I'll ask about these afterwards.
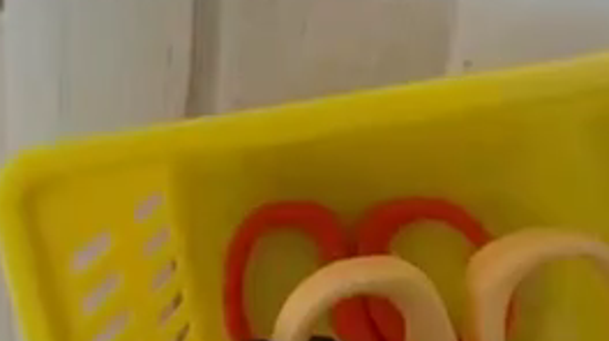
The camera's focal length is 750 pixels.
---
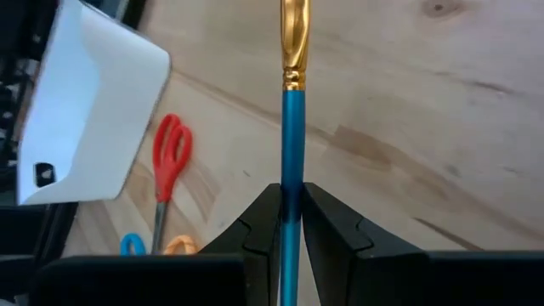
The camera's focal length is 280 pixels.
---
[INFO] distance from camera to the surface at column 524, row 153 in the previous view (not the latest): 14.8 cm
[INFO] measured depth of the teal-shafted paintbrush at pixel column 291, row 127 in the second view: 9.8 cm
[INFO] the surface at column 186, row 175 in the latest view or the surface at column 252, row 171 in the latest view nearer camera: the surface at column 252, row 171 in the latest view
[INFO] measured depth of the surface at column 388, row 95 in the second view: 12.4 cm
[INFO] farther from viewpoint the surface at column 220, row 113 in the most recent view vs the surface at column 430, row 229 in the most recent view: the surface at column 220, row 113 in the most recent view
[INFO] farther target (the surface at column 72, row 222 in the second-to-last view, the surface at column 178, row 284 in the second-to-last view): the surface at column 178, row 284 in the second-to-last view
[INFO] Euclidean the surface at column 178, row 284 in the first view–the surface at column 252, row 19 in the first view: 5.4 cm
